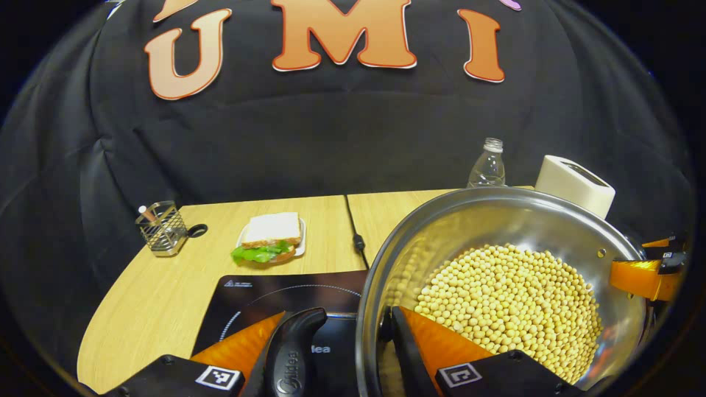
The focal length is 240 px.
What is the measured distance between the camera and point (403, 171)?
613 millimetres

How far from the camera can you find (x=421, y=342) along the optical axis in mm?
90

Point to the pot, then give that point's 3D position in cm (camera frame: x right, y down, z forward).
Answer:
(513, 213), at (17.0, 1.6, 20.4)

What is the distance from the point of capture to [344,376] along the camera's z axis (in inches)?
6.15

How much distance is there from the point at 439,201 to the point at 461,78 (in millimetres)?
485

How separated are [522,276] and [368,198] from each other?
1.500ft

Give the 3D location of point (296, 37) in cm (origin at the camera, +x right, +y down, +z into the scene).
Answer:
(-12.0, -42.6, 40.6)

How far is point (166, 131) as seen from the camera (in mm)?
486

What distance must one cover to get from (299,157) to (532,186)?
2.430 feet

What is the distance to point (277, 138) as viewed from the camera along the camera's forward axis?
0.544 metres

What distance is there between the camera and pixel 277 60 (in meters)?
0.434

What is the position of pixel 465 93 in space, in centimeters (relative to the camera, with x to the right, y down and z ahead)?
(28.6, -30.0, 48.0)

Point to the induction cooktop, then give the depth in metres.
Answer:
[247, 294], 0.251 metres

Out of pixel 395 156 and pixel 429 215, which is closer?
pixel 429 215

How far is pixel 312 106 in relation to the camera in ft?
1.669

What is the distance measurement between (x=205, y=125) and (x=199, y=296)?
1.570 feet

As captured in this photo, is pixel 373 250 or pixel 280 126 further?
pixel 280 126

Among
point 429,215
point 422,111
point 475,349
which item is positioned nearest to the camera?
point 475,349

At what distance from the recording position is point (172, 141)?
1.662 feet
